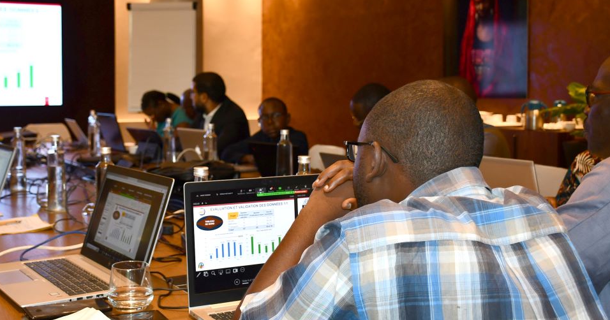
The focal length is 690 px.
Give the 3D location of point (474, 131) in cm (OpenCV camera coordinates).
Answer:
(29, -5, 120)

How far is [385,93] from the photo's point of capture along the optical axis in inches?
155

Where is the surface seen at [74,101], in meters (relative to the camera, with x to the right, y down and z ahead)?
(-2.95, -0.75, 8.68)

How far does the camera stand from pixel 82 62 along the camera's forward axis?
8683 mm

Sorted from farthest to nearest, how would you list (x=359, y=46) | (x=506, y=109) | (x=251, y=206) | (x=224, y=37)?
(x=224, y=37) → (x=359, y=46) → (x=506, y=109) → (x=251, y=206)

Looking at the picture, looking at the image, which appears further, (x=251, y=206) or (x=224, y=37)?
(x=224, y=37)

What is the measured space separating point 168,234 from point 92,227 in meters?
0.41

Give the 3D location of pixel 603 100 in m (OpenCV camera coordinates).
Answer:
(0.75, -0.15, 1.75)

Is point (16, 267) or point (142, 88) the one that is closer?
point (16, 267)

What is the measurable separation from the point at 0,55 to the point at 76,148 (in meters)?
2.95

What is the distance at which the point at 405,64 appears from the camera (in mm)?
7549

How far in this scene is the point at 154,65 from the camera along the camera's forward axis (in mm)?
8852

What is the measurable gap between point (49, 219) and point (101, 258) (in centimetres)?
88

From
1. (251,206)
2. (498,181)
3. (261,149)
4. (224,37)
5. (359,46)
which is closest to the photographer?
(251,206)

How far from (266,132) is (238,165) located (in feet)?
1.65

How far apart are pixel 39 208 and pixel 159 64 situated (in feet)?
19.8

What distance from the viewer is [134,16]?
874 cm

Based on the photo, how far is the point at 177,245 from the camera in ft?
7.66

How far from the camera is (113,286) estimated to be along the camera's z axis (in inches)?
62.4

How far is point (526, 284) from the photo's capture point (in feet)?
3.47

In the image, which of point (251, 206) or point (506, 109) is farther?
point (506, 109)

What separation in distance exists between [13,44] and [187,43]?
2120mm

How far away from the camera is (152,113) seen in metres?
7.10
